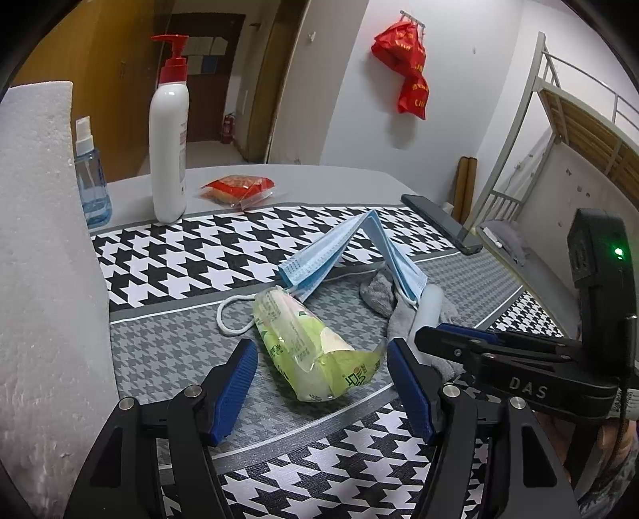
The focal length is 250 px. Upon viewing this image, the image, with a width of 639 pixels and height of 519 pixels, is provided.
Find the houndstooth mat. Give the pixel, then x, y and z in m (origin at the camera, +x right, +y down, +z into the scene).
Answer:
(167, 256), at (-0.139, -0.020, 0.191)

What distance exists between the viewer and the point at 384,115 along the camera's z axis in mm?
1181

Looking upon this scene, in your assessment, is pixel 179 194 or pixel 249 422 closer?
pixel 249 422

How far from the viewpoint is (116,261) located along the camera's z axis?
0.168 meters

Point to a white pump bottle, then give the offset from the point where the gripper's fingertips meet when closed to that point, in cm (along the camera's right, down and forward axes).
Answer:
(169, 148), offset (-13.9, -15.3, 4.0)

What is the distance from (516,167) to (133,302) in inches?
98.09

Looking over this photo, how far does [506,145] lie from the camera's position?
0.858 meters

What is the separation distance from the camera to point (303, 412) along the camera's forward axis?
12.9 centimetres

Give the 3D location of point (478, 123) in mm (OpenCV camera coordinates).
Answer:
(1371, -1346, 1509)

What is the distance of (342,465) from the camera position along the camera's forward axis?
4.26 inches

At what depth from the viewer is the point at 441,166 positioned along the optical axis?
5.568 feet

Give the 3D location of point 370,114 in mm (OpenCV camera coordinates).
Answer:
(277, -919, 1143)

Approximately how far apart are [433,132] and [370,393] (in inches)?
73.29

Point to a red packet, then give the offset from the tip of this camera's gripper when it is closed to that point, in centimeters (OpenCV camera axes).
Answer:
[239,188], offset (-9.6, -14.0, 13.5)

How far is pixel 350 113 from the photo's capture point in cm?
110.1

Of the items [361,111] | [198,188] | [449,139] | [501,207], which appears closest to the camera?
[198,188]

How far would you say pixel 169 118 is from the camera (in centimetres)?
15.1

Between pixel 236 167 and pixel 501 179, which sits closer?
pixel 236 167

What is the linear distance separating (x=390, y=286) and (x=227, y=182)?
8.90 inches

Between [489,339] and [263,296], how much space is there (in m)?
0.169

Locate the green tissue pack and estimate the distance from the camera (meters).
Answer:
(315,351), 0.121 meters

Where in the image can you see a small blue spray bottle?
[91,180]
